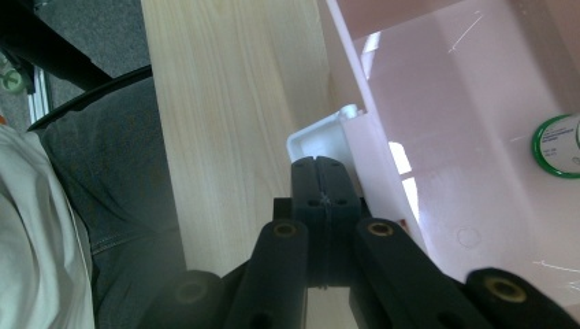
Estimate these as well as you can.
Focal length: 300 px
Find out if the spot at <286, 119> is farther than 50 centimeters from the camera No.
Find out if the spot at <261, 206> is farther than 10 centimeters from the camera Yes.
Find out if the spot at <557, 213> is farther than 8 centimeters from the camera Yes.
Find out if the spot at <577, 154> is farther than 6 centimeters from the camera Yes.
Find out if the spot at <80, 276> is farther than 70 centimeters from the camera No.
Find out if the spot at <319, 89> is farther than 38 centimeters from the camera No.
